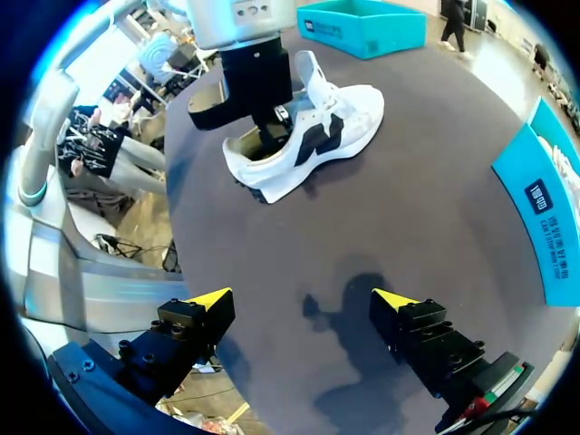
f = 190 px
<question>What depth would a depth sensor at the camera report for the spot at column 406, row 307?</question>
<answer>7.4 cm</answer>
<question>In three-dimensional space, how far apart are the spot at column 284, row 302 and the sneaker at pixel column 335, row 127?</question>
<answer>27.2 cm</answer>
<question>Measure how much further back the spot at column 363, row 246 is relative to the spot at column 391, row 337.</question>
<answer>18.5 cm</answer>
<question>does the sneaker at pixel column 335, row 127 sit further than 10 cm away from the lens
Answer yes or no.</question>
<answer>Yes</answer>
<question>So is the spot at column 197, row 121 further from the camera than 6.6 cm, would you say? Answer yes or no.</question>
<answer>Yes</answer>
